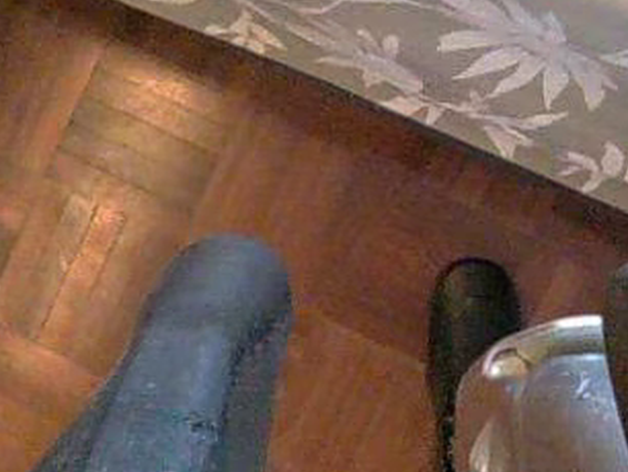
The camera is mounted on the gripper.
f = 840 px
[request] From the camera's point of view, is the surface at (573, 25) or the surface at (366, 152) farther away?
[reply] the surface at (366, 152)
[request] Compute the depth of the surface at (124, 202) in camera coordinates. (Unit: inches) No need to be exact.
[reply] 27 in
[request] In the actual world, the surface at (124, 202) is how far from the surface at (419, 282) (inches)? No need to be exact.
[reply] 10 in
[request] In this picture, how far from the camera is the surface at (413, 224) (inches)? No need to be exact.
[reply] 26 in
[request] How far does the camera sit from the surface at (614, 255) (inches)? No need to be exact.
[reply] 25 in
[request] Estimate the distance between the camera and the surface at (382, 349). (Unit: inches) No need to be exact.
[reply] 26 in
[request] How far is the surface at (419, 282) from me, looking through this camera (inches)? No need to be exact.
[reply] 26 in
